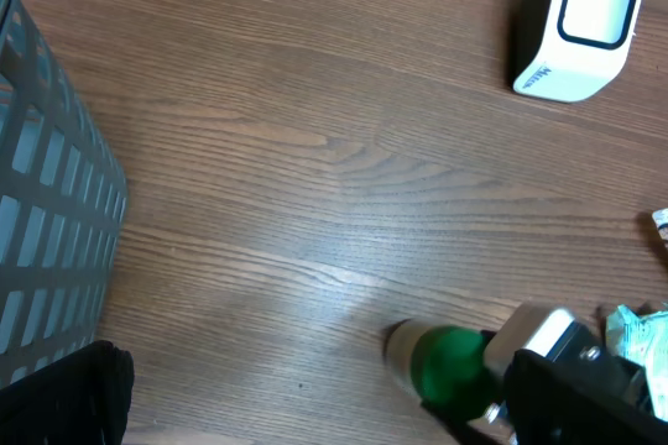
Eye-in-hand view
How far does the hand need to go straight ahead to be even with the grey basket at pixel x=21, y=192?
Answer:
7.3 centimetres
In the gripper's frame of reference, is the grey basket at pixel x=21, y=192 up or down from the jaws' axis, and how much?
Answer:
1.5 centimetres up
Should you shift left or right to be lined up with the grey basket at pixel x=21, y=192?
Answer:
left
